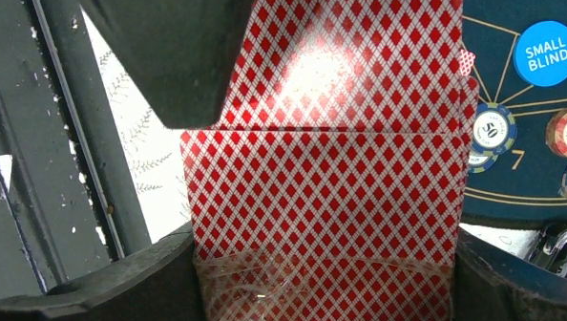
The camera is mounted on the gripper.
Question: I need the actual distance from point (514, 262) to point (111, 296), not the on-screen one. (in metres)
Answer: 0.081 metres

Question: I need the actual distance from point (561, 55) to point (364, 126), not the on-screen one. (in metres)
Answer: 0.302 metres

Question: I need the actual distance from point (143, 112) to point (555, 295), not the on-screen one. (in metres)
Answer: 0.319 metres

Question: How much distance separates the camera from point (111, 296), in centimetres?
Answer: 7.1 centimetres

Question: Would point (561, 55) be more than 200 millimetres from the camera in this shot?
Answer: yep

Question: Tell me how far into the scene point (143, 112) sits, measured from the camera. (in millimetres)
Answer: 336 millimetres

